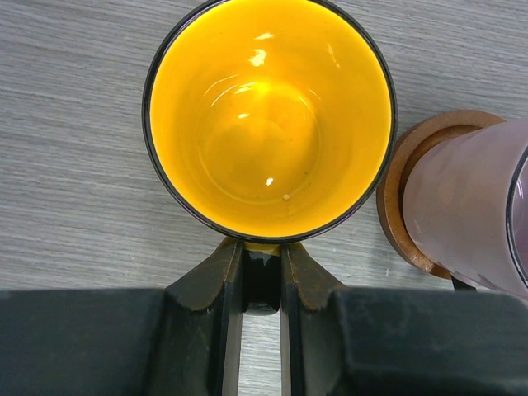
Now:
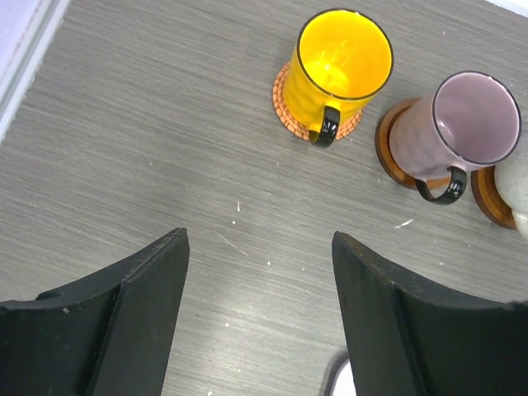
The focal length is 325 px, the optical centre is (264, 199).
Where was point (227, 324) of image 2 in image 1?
out of view
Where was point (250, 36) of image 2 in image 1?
[120, 40]
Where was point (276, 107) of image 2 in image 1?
hidden
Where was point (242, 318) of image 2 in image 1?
out of view
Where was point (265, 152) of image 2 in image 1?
[182, 261]
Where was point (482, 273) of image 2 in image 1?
out of view
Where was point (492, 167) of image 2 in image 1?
out of view
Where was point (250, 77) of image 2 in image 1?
[133, 124]
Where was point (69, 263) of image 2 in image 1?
out of view
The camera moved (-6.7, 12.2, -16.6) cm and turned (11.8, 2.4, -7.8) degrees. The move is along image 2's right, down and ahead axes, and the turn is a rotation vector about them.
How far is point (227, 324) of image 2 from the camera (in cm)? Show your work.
Match in image 1: out of view, so can't triangulate
Estimated depth ≈ 32.0 cm
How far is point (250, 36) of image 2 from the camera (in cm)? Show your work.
Match in image 1: (120, 40)
Lens distortion: small
Corrected for the turn = (120, 40) rotated by (-11.8, -2.4, 7.8) degrees = (133, 97)
Parallax in x = 133 − 250 = -117 px
Pixels from centre = 133 − 264 = -131 px
Depth = (focal length × move right − pixels from centre × move ahead) / parallax = (325 × (-6.7) − (-131) × (-16.6)) / (-117) = (-2177.5 − 2174.6) / (-117) = -4352.1 / (-117) = 37.2 cm
